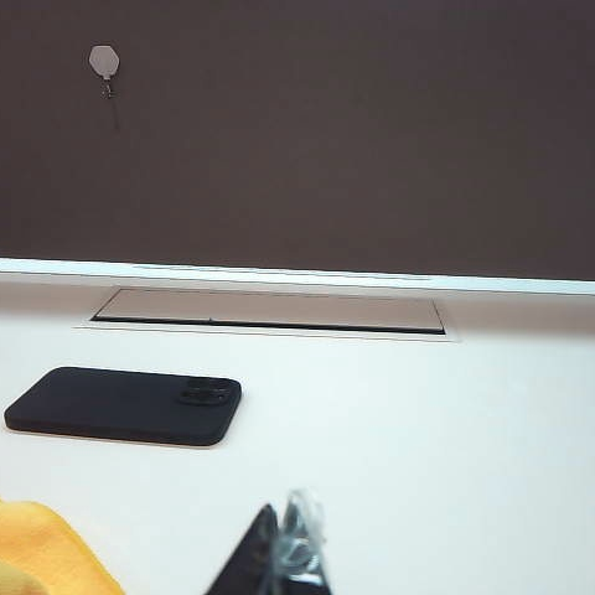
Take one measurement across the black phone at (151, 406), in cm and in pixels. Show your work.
Physical size ≈ 16.4 cm
Endpoints: (20, 397), (233, 413)
Size in the image = √((233 - 20)² + (413 - 397)²) = 214 px
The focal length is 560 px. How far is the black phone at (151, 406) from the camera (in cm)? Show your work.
Distance = focal length · physical size / size in the image = 560 · 16.4 / 214 = 42.9 cm
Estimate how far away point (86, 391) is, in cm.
44.9
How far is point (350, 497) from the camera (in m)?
0.362
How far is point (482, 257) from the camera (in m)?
0.702
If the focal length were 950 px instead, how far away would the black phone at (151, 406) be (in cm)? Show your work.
Distance = focal length · physical size / size in the image = 950 · 16.4 / 214 = 72.8 cm
